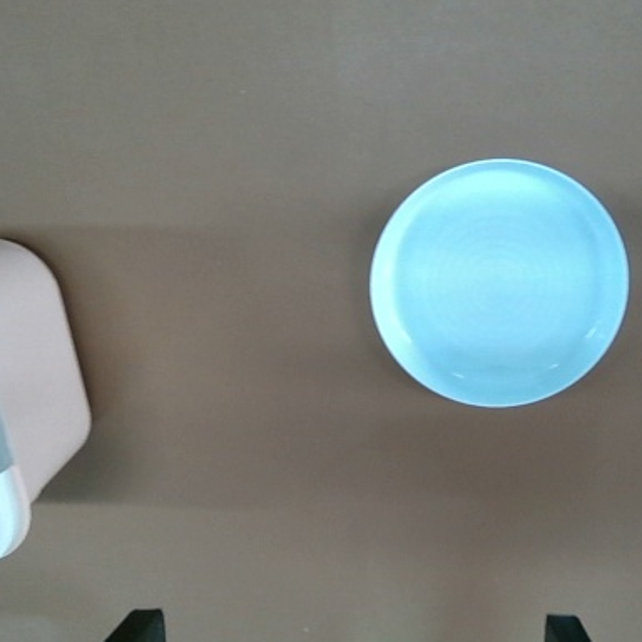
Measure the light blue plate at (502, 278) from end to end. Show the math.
True span ≈ 18.5 cm
Edge pixels: (371, 283), (627, 283)
Span in pixels = 627 - 371 = 256 px
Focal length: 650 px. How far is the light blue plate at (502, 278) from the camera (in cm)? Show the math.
Depth = focal length × true span / span in pixels = 650 × 18.5 / 256 = 47.0 cm
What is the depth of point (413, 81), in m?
0.435
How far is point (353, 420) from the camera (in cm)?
54.9
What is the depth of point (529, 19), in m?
0.412
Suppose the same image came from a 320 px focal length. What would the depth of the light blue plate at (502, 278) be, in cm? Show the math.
Depth = focal length × true span / span in pixels = 320 × 18.5 / 256 = 23.1 cm
